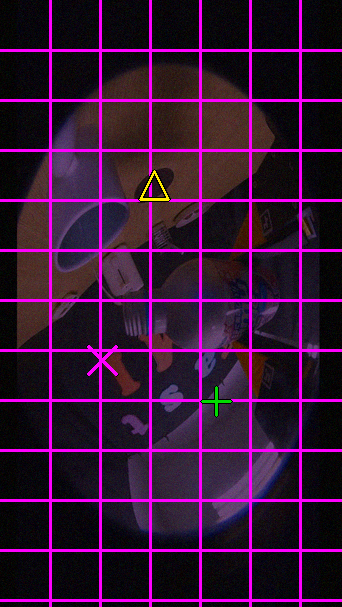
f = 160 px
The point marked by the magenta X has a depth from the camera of 68.4 cm.
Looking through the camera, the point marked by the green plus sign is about 141.6 cm away.
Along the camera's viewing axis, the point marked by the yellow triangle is 21.5 cm out.
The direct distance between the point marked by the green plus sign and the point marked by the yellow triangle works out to 186.5 cm.
